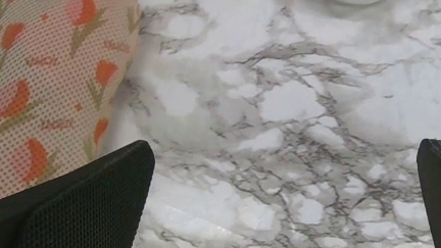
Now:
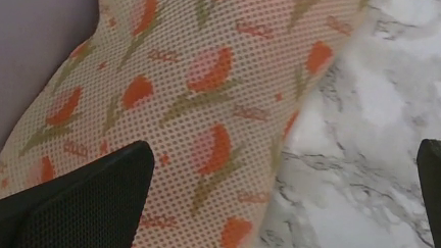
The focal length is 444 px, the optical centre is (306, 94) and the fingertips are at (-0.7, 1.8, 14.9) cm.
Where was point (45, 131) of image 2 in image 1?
out of view
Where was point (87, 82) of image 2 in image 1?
out of view
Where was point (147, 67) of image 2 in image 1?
out of view
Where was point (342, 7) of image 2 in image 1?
[114, 32]
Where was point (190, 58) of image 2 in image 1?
out of view
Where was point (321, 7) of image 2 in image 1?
[95, 35]
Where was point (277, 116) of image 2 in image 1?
[82, 121]
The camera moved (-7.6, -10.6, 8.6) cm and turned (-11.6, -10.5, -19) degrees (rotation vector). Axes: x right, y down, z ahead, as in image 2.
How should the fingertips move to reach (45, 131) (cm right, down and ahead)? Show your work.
Same point in image 1: out of view, so can't triangulate
Depth by eye ≈ 27.1 cm
Right of the camera ≈ -16.1 cm
Down from the camera ≈ 2.3 cm
Offset = (right, down, depth) − fingertips = (-16.1, 2.3, 27.1) − (-0.7, 1.8, 14.9) = (-15.4, 0.5, 12.2) cm
Would closing now pinch that exact spot? no
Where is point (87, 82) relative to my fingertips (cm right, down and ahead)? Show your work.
Same point in image 1: out of view, so can't triangulate
Depth by eye ≈ 27.3 cm
Right of the camera = (x − centre x) × depth ÷ focal length = (87 − 306) × 27.3 ÷ 444 = -13.5 cm
Down from the camera = (y − centre y) × depth ÷ focal length = (82 − 94) × 27.3 ÷ 444 = -0.7 cm
Offset = (right, down, depth) − fingertips = (-13.5, -0.7, 27.3) − (-0.7, 1.8, 14.9) = (-12.8, -2.5, 12.4) cm
Would closing now pinch that exact spot? no
